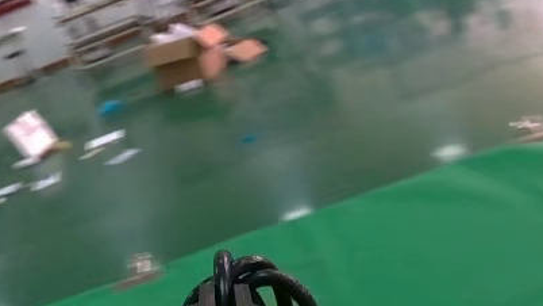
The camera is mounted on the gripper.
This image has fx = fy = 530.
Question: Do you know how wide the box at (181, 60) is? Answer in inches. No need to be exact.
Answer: 14 in

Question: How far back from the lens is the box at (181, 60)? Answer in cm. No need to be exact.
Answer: 442 cm

